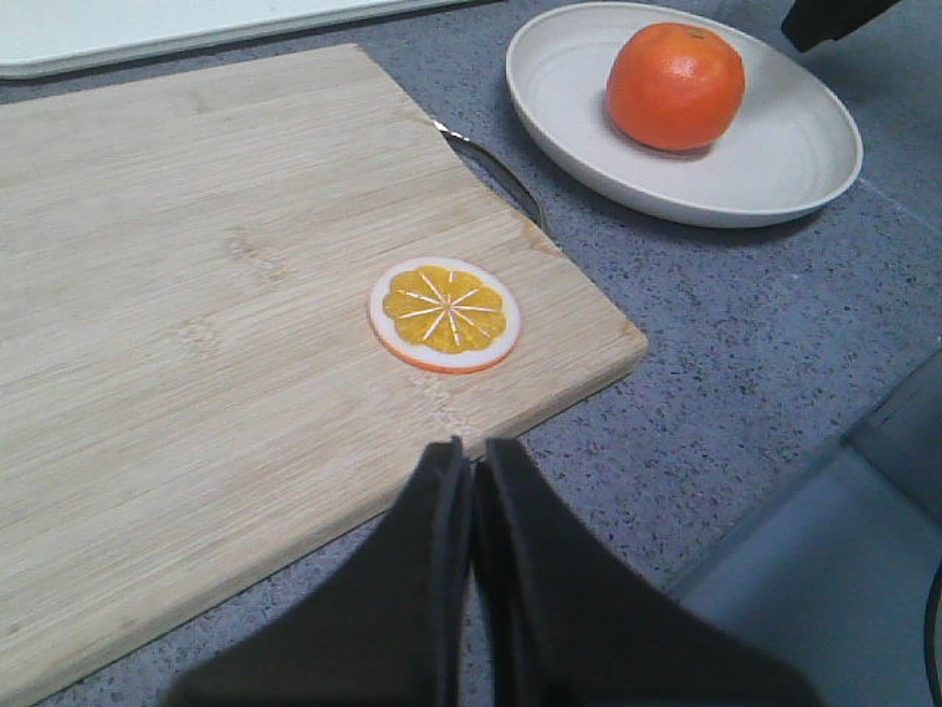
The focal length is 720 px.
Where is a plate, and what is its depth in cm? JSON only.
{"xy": [789, 153], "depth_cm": 42.1}
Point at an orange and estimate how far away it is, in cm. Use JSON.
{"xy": [674, 87], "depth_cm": 36.6}
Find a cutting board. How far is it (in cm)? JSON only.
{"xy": [211, 416], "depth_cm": 23.5}
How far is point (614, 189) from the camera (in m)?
0.342
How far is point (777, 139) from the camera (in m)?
0.430
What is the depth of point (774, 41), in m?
0.520
